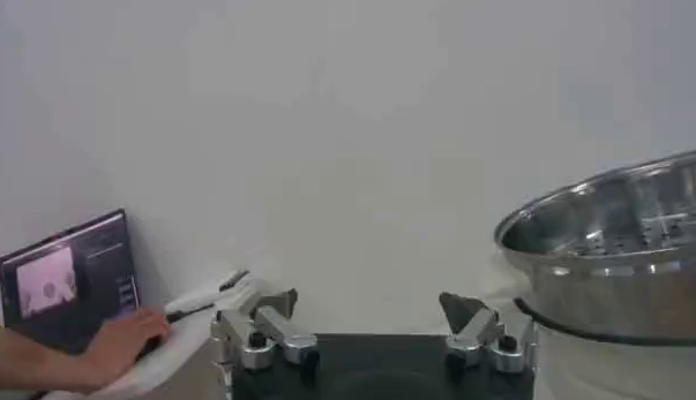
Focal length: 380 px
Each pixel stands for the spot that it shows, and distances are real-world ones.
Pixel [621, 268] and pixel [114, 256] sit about ninety-three centimetres from each other.
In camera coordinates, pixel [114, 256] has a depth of eighty-five centimetres.
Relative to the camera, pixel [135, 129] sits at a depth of eighty-three centimetres.
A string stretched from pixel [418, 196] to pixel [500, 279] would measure thirty-six centimetres.
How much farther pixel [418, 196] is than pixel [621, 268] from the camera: forty-six centimetres.
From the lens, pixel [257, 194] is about eighty centimetres away.
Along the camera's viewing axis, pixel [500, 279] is thirty-eight centimetres out.
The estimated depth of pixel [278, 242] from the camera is eighty-one centimetres.
